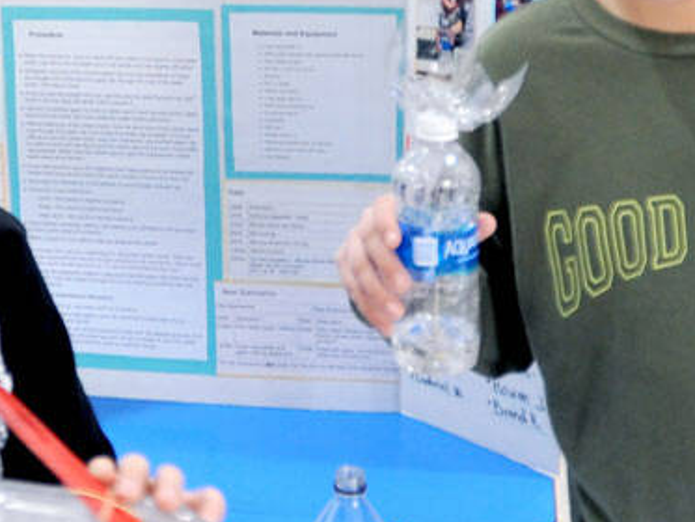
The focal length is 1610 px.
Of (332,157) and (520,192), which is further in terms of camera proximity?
(332,157)

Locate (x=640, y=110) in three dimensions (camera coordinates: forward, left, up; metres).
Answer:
(1.50, -0.27, 0.14)

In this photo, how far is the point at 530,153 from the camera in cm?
155

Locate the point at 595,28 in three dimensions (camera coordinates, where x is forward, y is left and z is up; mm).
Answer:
(1530, -235, 220)

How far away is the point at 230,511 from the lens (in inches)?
85.5

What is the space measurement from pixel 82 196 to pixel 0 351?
98 cm

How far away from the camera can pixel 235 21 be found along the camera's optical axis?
2.30 m

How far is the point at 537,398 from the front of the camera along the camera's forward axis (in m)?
2.29

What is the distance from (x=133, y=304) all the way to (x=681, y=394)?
1.16 m

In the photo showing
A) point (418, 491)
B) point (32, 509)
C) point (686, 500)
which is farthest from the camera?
point (418, 491)

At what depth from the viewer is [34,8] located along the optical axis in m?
2.35

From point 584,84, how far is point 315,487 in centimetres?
92

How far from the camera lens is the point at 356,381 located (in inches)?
97.0

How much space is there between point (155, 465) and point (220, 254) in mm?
336

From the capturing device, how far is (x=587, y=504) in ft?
5.31

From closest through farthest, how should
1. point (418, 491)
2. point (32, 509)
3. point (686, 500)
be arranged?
point (32, 509) < point (686, 500) < point (418, 491)

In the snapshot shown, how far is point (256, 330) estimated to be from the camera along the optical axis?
2446 mm

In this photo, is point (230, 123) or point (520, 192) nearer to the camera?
point (520, 192)

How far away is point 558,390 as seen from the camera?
158 cm

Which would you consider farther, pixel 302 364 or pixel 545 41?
pixel 302 364

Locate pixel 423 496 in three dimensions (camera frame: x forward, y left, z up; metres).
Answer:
(2.23, -0.10, -0.32)

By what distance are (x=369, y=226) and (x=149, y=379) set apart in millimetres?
1093

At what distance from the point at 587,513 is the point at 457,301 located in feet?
0.80
